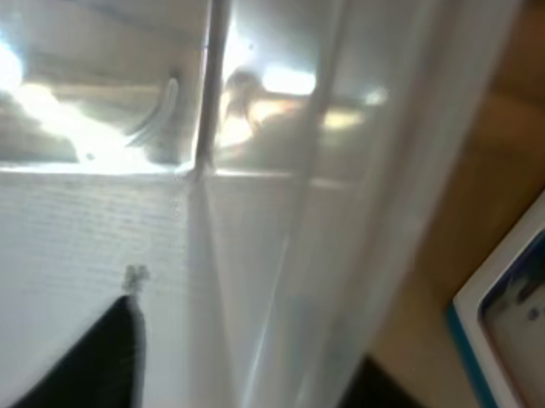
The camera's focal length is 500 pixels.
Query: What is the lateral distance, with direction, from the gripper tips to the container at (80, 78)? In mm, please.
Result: 40 mm to the left.
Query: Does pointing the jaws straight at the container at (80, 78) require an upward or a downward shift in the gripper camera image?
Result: Up.
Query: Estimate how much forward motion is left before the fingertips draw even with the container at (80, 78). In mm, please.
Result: 71 mm.
